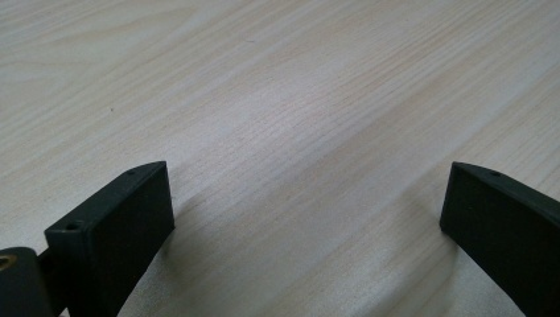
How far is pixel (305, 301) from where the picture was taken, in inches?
It's about 4.7in away.

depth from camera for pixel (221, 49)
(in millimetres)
It's about 196mm away.

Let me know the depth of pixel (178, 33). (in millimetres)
That's 199mm.

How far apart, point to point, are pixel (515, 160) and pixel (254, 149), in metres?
Roughly 0.138m in a straight line.

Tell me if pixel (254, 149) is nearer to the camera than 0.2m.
Yep.

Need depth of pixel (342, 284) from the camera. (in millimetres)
I'd say 122mm.

